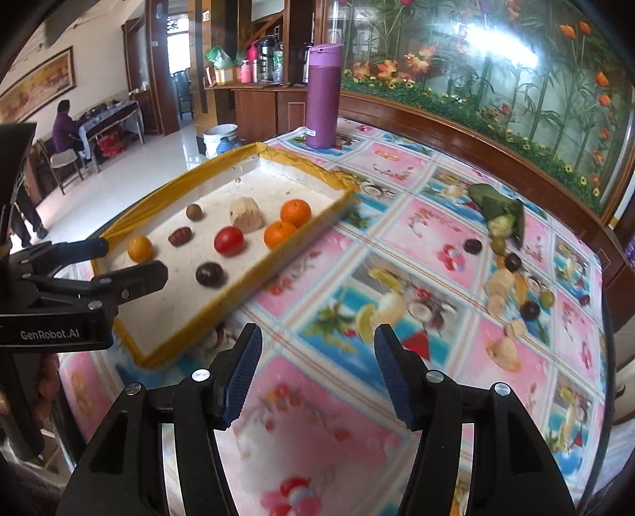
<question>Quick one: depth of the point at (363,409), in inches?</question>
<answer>Approximately 6.2 inches.</answer>
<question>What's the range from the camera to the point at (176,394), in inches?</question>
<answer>Roughly 2.4 inches from the viewpoint.</answer>
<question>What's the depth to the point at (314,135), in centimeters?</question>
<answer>42.9 centimeters from the camera.</answer>
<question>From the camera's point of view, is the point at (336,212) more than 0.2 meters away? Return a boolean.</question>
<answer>True</answer>
